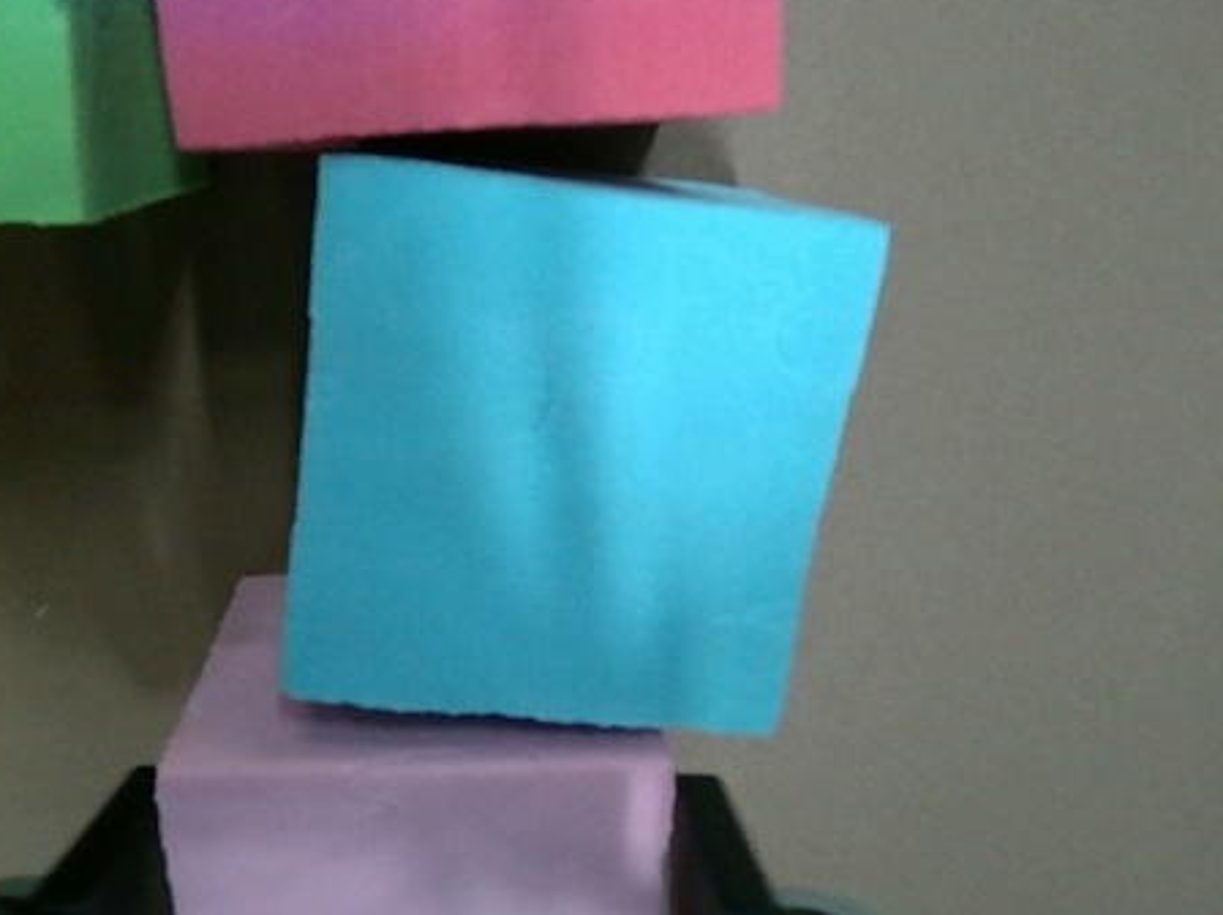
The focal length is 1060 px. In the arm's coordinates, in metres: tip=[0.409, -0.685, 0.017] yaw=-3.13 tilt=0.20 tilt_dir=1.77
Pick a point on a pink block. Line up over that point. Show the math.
Pink block: pixel (420, 894)
Going straight down, the gripper lands at: (427, 849)
Gap right in the image ≈ 0.000 m
Gap up in the image ≈ 0.014 m (measured in the arm's xy plane; from this camera angle, the point appears below the landing spot)
Image right, in the arm's axes = (cos(yaw), sin(yaw)) = (cos(-3.13), sin(-3.13)) = (-1.000, -0.012)
Image up, in the arm's axes = (-sin(yaw), cos(yaw)) = (0.012, -1.000)
Move = gap right × image right + gap up × image up = 0.000 × (-1.000, -0.012) + 0.014 × (0.012, -1.000) = (0.000, -0.014) m
New position = tip + move = (0.409, -0.685) + (0.000, -0.014) = (0.409, -0.699) m
Length of the move = √(0.000² + (-0.014)²) = 0.014 m
Lined up before the move (within 0.02 m)? 0.014 < 0.02, so yes
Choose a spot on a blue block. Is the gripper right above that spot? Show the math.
Blue block: pixel (584, 385)
Going straight down, the gripper lands at: (427, 849)
Gap right in the image ≈ 0.020 m
Gap up in the image ≈ 0.081 m
Image right, in the arm's axes = (cos(yaw), sin(yaw)) = (cos(-3.13), sin(-3.13)) = (-1.000, -0.012)
Image up, in the arm's axes = (-sin(yaw), cos(yaw)) = (0.012, -1.000)
Move = gap right × image right + gap up × image up = 0.020 × (-1.000, -0.012) + 0.081 × (0.012, -1.000) = (-0.019, -0.081) m
New position = tip + move = (0.409, -0.685) + (-0.019, -0.081) = (0.390, -0.766) m
Length of the move = √((-0.019)² + (-0.081)²) = 0.083 m
Lined up (within 0.02 m)? 0.083 ≥ 0.02, so no
